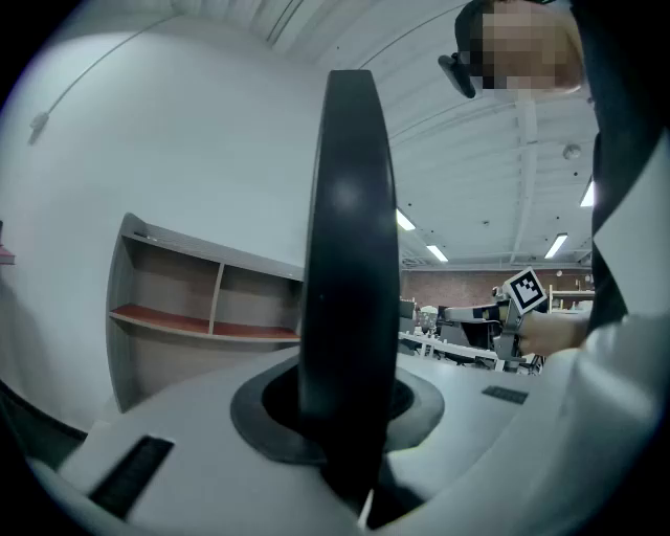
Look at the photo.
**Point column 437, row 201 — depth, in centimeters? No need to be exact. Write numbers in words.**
two hundred thirty-two centimetres

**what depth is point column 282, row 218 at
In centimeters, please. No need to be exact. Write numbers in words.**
sixty-four centimetres

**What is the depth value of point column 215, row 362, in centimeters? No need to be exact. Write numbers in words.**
forty-five centimetres

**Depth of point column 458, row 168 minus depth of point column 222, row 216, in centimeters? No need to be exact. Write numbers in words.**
one hundred six centimetres

